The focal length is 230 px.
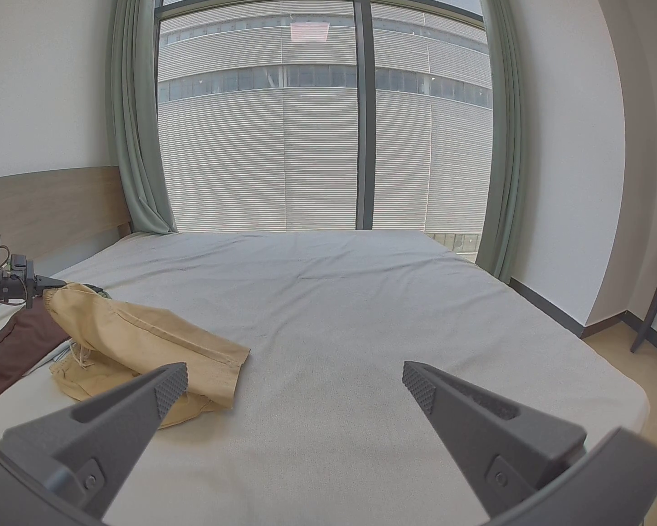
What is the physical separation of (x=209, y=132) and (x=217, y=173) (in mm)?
278

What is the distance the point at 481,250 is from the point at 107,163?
2661 mm

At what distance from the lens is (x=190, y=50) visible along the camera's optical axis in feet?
3.353

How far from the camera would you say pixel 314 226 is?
5.263ft

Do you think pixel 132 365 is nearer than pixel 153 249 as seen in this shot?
Yes

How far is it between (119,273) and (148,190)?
28.94 inches

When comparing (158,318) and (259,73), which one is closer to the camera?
(158,318)

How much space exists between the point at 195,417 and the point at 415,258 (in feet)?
3.263

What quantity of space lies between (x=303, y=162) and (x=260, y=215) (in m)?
0.452

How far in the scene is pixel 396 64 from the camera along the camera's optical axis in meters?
1.205

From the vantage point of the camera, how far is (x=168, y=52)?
38.92 inches

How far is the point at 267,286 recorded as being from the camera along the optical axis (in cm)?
74.9

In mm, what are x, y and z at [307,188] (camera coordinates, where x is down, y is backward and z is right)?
(-491, -1504, -132)

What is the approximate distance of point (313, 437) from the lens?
1.018ft

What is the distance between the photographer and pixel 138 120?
3.221 ft

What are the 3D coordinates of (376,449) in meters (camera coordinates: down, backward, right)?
(0.271, -0.294, 0.078)

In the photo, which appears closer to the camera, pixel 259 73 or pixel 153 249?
pixel 153 249

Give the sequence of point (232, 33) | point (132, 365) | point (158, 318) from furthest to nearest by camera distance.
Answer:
1. point (232, 33)
2. point (158, 318)
3. point (132, 365)

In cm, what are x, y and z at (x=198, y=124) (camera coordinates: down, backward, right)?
(-89.5, -121.7, -82.2)

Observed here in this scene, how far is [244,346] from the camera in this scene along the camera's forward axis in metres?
0.483

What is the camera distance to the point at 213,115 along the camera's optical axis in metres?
1.219

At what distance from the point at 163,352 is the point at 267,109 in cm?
147.9

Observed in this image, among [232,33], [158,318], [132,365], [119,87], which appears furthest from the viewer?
[232,33]
